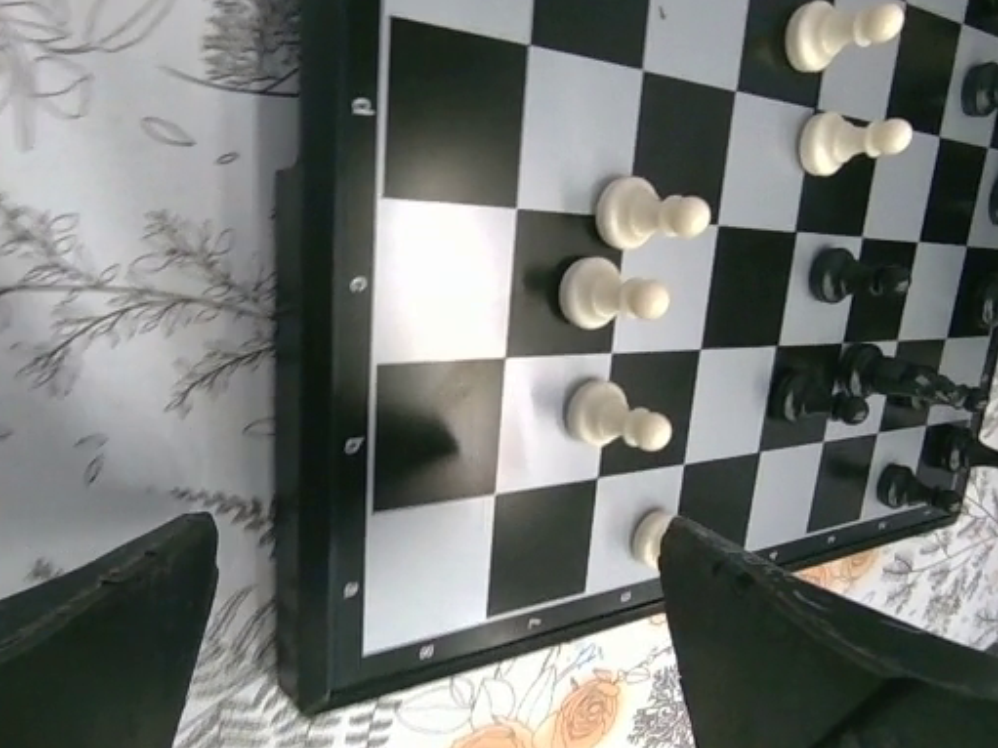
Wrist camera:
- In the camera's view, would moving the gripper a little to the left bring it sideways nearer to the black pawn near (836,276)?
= no
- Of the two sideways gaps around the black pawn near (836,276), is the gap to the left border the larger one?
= yes
